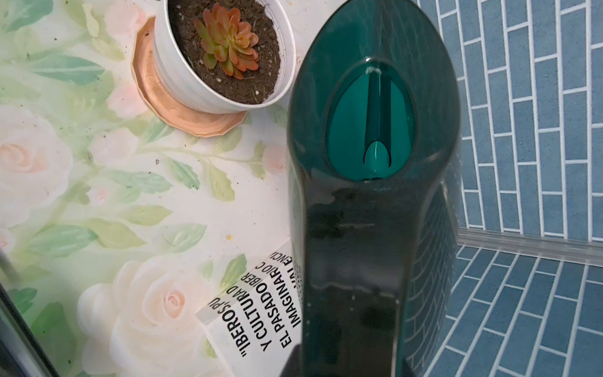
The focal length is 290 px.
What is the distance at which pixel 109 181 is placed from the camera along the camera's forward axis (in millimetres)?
338

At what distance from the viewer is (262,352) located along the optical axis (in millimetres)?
407

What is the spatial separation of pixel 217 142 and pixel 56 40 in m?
0.172

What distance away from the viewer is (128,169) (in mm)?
347

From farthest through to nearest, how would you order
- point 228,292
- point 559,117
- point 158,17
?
1. point 559,117
2. point 228,292
3. point 158,17

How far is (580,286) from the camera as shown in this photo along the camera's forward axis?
0.472 metres

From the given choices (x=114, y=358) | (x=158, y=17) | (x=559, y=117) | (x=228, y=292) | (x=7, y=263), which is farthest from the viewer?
(x=559, y=117)

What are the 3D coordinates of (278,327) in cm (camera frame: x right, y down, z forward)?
(-2.9, 18.3, 42.1)

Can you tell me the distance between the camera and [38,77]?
0.305m

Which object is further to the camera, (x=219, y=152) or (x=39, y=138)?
(x=219, y=152)

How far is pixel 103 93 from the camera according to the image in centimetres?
33.3

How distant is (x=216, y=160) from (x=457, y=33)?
54.3 centimetres

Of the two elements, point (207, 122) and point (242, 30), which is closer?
point (242, 30)

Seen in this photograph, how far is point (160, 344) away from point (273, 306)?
136mm

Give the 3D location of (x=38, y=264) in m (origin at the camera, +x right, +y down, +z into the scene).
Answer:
(-0.242, 0.066, 0.308)

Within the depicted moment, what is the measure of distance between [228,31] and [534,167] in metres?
0.615

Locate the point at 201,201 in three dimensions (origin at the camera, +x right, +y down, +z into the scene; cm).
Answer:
(-12.5, 1.5, 39.5)

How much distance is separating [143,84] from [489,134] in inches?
24.91

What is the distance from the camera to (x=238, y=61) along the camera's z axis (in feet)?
0.993

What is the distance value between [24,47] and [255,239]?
0.300 meters

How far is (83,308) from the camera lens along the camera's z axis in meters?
0.329

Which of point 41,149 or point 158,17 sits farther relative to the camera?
point 41,149

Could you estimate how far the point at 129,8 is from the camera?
0.344m
